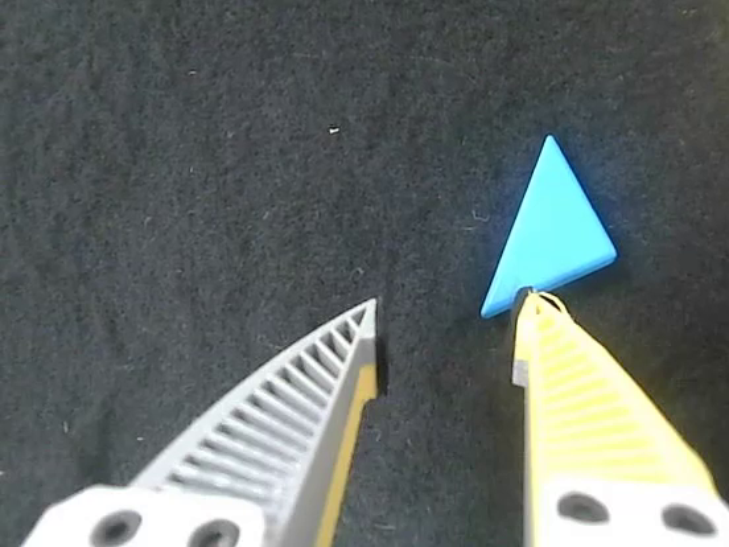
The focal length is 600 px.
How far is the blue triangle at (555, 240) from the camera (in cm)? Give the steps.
Actual span ≈ 2.4 cm
Edges: (513, 224), (612, 262)
Apparent span = √((612 − 513)² + (262 − 224)²) = 106 px
Distance from the camera = focal length × actual span ÷ apparent span = 600 × 2.4 ÷ 106 = 13.6 cm
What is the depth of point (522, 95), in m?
0.157
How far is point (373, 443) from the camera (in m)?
0.146
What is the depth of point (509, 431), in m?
0.139
